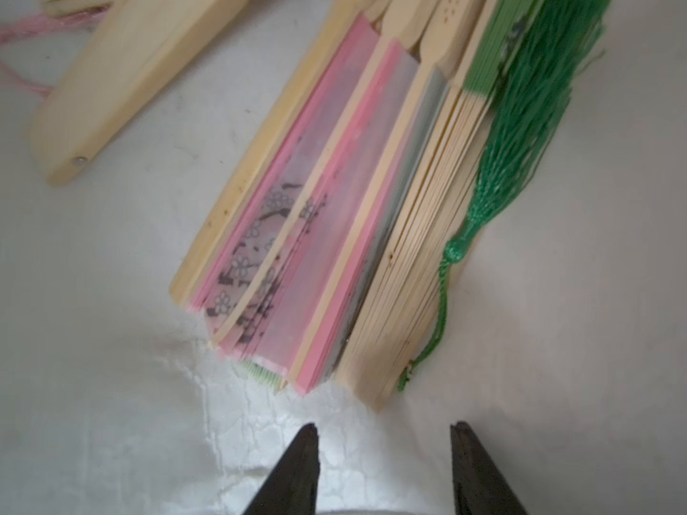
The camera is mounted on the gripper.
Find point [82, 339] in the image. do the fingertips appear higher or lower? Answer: lower
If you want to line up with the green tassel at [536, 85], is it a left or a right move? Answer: right
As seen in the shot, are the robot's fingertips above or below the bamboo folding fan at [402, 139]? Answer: below
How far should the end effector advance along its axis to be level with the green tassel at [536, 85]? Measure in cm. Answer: 4.7 cm
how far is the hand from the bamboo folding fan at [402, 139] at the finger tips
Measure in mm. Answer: 85 mm
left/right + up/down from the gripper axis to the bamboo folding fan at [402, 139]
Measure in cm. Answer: 0.4 cm right / 7.4 cm up
